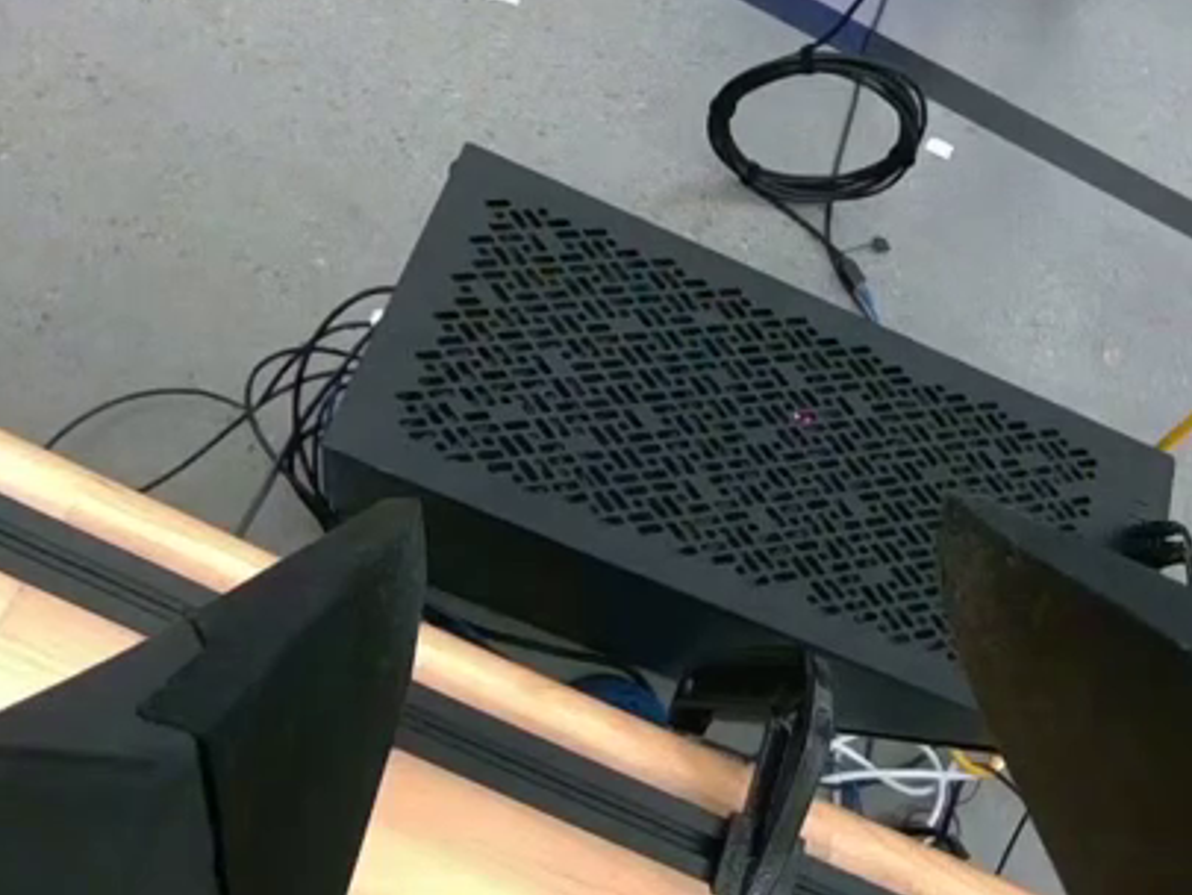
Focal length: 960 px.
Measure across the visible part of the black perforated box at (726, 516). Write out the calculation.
Real span ≈ 31.4 cm
Edges: (659, 669), (823, 300)
Span in the image = √((823 - 659)² + (669 - 300)²) = 404 px
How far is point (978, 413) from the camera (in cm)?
71.4
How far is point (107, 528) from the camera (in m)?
0.297
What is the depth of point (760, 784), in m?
0.301
